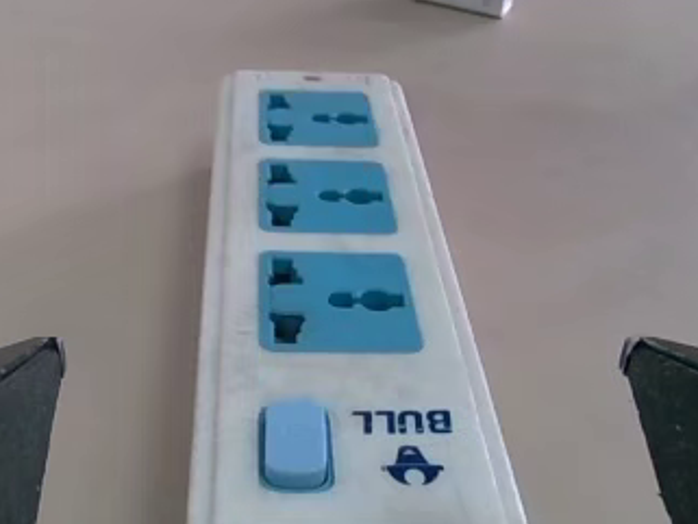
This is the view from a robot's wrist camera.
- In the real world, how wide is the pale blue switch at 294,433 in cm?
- 1.2 cm
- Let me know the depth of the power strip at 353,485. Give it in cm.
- 14.6 cm
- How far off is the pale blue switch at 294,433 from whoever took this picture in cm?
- 15.0 cm
